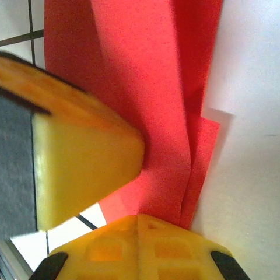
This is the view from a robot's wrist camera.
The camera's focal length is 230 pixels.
**Question:** The paper at <144, 70>, left or right of the fingertips, and how much? (Unit: centimetres) Just the number. Positive means right.
**Answer:** 0.2

**Question:** How much up or down, in gripper terms, separates the jaws' aim from the paper at <144, 70>? (Unit: centimetres) Just the number. Use signs: + is up.
**Answer:** 5.9

**Question:** How far in front of the end effector tip, along its axis, is the paper at <144, 70>? (Unit: centimetres) Just the number.
**Answer:** 1.2

